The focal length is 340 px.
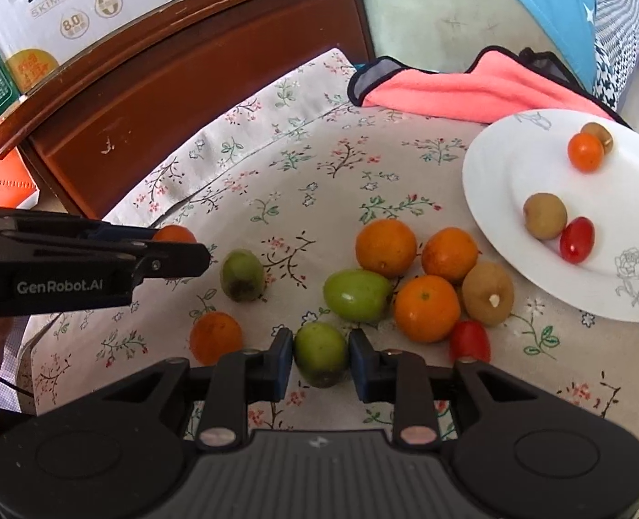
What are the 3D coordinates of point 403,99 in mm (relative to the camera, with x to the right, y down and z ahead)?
(83, -157, 303)

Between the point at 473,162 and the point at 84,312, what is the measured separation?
344 mm

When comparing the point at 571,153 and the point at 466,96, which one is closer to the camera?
the point at 571,153

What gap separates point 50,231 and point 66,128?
0.538ft

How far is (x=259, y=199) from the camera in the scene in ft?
0.891

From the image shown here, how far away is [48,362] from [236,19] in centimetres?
39.0

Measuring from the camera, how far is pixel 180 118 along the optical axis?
31.5cm

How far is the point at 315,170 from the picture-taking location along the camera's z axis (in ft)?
0.900

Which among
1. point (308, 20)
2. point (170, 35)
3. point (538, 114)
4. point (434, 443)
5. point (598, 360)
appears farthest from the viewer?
point (308, 20)

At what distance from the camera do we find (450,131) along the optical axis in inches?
10.82

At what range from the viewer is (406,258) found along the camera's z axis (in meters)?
0.174

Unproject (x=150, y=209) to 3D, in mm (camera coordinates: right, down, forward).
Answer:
(-161, -48, 296)

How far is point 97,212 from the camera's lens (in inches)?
12.00

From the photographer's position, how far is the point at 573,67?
0.240 m

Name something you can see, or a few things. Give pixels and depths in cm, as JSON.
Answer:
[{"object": "white plate", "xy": [496, 187], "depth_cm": 20.1}, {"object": "floral cloth", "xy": [304, 178], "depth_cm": 27.2}, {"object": "green fruit", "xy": [321, 353], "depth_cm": 13.2}]

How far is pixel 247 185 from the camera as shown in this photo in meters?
0.292

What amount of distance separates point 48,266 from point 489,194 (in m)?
0.232

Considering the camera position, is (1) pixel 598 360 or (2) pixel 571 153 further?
(2) pixel 571 153
